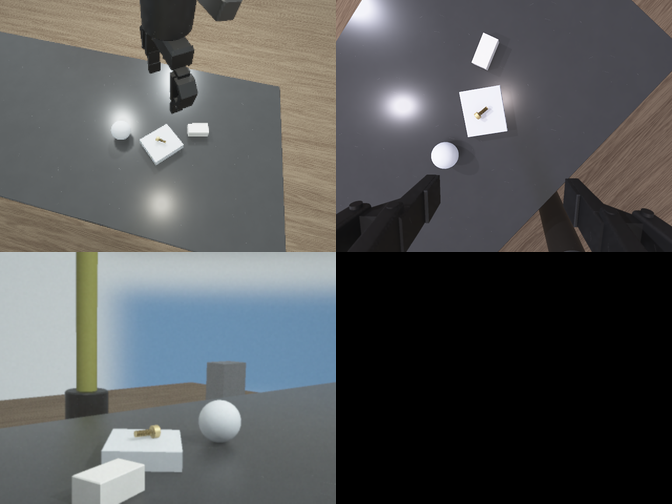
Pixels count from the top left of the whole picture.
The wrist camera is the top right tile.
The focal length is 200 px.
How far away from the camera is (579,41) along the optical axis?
0.403 meters

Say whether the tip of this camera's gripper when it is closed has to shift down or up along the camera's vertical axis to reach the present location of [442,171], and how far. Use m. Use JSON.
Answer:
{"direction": "down", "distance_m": 0.066}

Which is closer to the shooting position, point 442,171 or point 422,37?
point 422,37

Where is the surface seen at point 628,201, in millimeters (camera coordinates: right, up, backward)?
(757, -461, -1200)

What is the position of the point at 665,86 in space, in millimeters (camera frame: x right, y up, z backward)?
(881, 219, -1081)

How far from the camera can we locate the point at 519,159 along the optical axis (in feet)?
1.474

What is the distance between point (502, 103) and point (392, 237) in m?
0.347

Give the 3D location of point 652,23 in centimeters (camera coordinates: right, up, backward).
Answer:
(29.5, 20.4, -39.3)

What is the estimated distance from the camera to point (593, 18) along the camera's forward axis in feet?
1.295

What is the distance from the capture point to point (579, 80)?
0.416m

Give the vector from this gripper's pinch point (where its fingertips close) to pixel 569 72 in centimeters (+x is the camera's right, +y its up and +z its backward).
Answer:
(13.8, 15.1, -29.3)

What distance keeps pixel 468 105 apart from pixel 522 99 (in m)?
0.115

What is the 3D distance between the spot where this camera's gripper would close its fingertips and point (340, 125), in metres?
0.501

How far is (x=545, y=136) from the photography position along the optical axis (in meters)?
0.438

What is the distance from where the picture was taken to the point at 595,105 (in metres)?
0.423

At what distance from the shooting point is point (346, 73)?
0.431 m

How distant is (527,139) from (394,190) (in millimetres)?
341

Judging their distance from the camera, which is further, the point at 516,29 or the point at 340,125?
the point at 340,125

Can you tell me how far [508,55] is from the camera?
0.412 metres

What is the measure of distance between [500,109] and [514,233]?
0.305 m

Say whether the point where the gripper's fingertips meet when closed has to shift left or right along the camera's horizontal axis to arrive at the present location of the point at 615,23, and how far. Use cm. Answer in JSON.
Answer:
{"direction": "right", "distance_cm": 22.5}

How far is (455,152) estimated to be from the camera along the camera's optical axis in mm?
414

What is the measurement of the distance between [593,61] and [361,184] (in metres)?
0.596

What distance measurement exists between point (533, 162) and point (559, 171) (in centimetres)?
6.1
